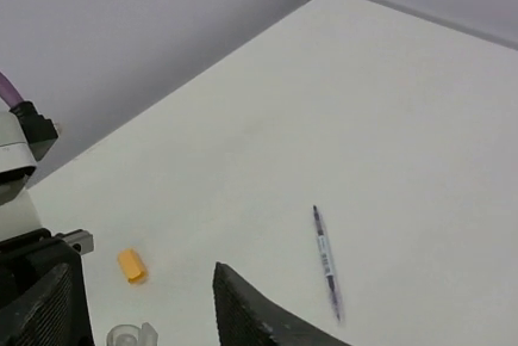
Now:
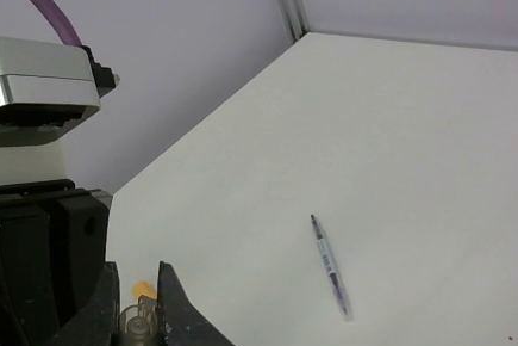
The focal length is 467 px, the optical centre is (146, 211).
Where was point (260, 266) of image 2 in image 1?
[255, 254]
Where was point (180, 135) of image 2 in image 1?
[175, 82]
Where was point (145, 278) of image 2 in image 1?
[131, 246]
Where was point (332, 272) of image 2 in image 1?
[330, 274]
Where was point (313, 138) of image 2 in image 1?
[322, 118]
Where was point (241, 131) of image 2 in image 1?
[245, 94]
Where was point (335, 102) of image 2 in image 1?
[349, 79]
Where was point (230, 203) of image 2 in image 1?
[228, 176]
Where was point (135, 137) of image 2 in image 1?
[128, 80]
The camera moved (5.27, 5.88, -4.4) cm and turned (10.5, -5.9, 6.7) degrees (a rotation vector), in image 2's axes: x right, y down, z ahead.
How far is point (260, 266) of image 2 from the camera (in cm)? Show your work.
Match in image 1: (255, 254)
Lens distortion: small
Corrected for the turn = (255, 254) rotated by (-10.5, 5.9, -6.7) degrees = (321, 328)
Shift in y = 328 - 266 = 62 px
Pixels from centre = 328 - 211 = 117 px
Depth = (focal length * move down - pixels from centre * move ahead) / shift = (467 * 5.88 - 117 * (-4.4)) / 62 = (2745.96 - (-514.8)) / 62 = 3260.76 / 62 = 52.6 cm
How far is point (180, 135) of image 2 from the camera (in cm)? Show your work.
Match in image 1: (175, 82)
Lens distortion: small
Corrected for the turn = (175, 82) rotated by (-10.5, 5.9, -6.7) degrees = (212, 164)
Shift in x = 212 - 180 = 32 px
Pixels from centre = 212 - 146 = 66 px
Depth = (focal length * move right - pixels from centre * move ahead) / shift = (467 * 5.27 - 66 * (-4.4)) / 32 = (2461.09 - (-290.4)) / 32 = 2751.49 / 32 = 86.0 cm
